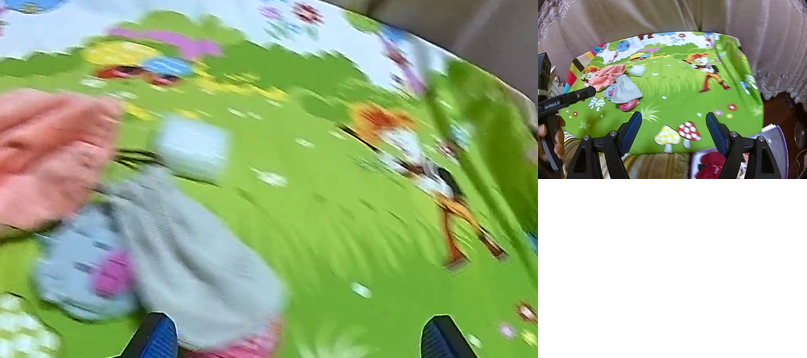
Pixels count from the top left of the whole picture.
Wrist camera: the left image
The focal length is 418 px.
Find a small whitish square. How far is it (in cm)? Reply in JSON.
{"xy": [193, 147], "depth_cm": 32.1}
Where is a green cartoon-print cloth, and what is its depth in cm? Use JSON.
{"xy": [373, 228], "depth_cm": 38.0}
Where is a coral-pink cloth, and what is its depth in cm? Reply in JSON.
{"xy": [7, 167], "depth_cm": 23.5}
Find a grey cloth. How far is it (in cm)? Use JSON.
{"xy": [196, 262], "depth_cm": 24.7}
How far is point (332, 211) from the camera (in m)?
0.373
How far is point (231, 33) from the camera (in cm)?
52.3
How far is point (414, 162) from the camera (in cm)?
48.7
